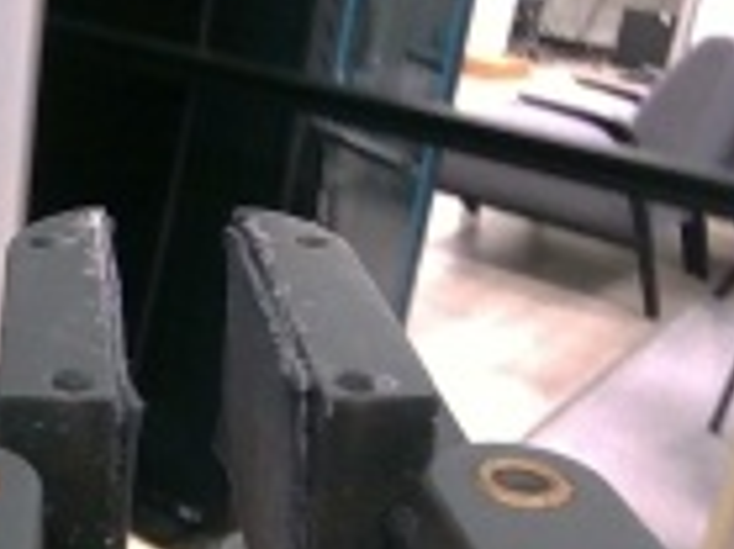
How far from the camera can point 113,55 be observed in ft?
4.496

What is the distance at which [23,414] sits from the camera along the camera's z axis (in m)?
0.075

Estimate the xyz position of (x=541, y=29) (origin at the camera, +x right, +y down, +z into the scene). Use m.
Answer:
(0.670, -0.999, 4.936)

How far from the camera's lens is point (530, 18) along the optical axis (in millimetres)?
4934

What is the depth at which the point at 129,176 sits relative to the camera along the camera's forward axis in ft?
4.913

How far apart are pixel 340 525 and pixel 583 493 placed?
1.6 cm

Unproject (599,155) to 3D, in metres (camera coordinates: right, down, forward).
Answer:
(0.208, -0.112, 1.152)

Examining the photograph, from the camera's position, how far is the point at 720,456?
8.451 feet

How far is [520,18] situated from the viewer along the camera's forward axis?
4927mm

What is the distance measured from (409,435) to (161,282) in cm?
155.3

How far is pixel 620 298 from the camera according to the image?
3456 millimetres

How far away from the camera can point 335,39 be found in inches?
62.24

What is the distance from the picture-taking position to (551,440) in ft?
8.179

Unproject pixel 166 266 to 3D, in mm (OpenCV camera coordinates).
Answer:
(-283, -11, 1595)
